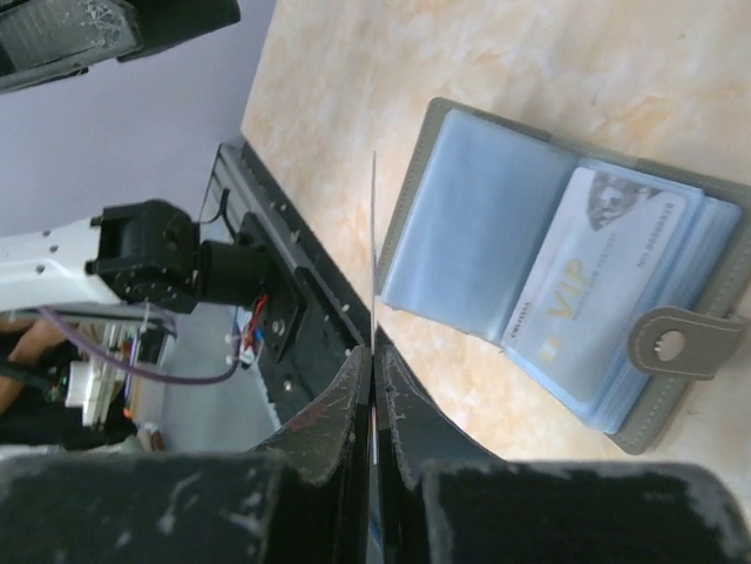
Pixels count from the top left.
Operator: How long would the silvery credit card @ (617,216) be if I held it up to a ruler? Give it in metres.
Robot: 0.09 metres
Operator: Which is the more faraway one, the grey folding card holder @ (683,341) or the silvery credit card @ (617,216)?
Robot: the silvery credit card
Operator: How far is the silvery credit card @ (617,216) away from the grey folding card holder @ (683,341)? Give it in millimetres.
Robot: 64 millimetres
